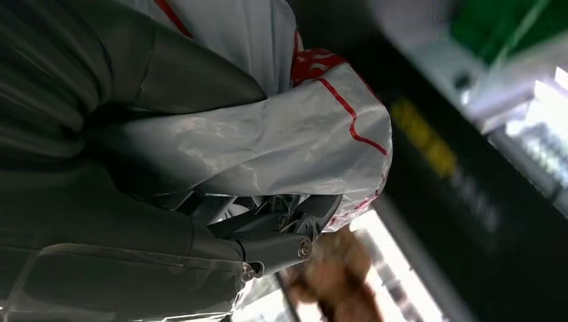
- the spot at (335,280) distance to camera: 106.9 cm
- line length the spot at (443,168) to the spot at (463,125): 5.9 cm
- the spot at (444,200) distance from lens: 27.7 cm
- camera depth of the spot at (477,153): 29.2 cm
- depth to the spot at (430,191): 28.3 cm
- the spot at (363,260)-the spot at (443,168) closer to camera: the spot at (443,168)
